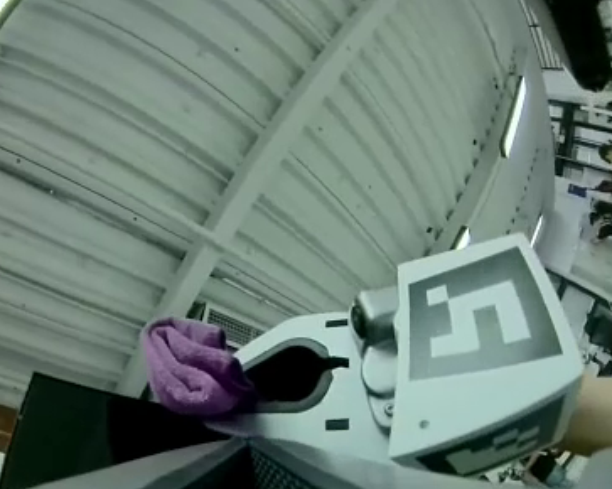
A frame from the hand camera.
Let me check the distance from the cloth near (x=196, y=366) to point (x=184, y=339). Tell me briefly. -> Roughly 1.8 cm in a straight line.
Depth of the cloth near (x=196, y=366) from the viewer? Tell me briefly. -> Maybe 11.2 cm.
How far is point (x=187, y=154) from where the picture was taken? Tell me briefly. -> 115.0 cm from the camera.
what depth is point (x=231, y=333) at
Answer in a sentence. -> The depth is 117.8 cm.
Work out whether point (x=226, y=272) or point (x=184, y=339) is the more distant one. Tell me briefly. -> Point (x=226, y=272).
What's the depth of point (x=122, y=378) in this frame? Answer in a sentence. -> It's 105.2 cm away.
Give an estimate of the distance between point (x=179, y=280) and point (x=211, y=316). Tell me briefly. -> Just about 23.3 cm.
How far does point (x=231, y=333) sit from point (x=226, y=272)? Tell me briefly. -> About 35.9 cm, straight-line.
